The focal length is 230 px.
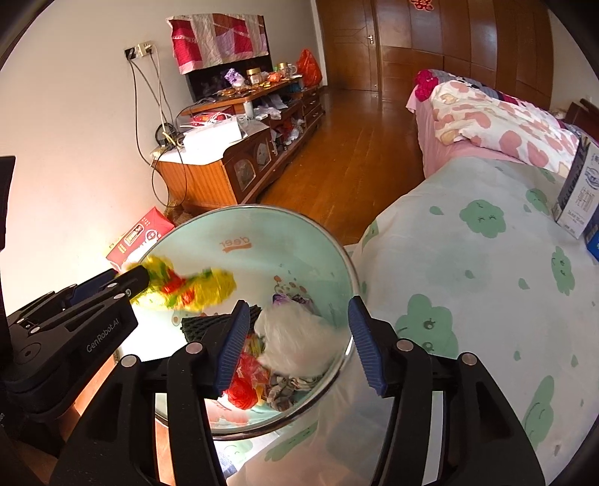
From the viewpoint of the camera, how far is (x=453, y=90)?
29.38 inches

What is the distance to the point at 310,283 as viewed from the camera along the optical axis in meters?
0.276

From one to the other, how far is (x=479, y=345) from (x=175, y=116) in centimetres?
146.7

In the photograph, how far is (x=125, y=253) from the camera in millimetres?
778

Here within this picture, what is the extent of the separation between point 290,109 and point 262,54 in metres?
0.590

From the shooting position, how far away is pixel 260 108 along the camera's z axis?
1.118m

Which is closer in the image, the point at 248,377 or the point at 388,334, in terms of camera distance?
the point at 388,334

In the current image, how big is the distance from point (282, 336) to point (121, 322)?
196 millimetres

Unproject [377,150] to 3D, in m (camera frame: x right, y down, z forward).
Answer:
(0.593, -0.700, 1.525)

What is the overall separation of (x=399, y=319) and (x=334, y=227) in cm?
94.2

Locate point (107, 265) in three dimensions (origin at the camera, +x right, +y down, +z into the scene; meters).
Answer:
(-0.933, 0.098, 0.858)

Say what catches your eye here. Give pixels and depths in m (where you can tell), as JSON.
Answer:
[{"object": "carton", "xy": [578, 187]}, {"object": "bin", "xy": [240, 213], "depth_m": 0.243}, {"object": "green-cloud sheet", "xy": [468, 280], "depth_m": 0.131}, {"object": "yellow wrapper", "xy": [187, 284], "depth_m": 0.174}, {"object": "clear plastic bag", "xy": [296, 337]}]

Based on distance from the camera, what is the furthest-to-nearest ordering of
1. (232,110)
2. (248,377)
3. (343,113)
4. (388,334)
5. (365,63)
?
(365,63)
(343,113)
(232,110)
(248,377)
(388,334)

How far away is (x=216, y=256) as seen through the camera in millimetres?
276

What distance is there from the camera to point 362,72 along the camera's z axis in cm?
274.5

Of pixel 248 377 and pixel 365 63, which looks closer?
pixel 248 377

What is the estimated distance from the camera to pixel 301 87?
4.800 ft

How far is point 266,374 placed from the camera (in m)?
0.264
